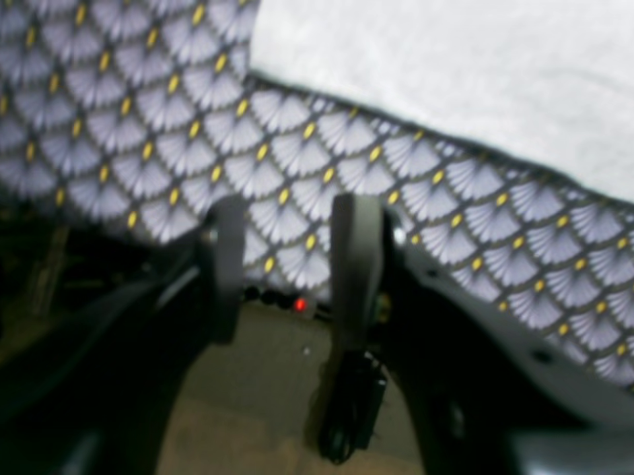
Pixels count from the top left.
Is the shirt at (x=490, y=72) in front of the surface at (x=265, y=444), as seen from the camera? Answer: yes
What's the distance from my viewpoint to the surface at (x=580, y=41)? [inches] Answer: 8.3 in
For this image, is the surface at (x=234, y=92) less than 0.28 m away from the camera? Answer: yes
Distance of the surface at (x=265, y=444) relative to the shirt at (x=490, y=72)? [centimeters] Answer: 104.8 cm
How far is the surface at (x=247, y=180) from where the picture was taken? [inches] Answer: 7.6 in
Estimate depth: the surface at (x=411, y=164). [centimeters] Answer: 20.4 cm
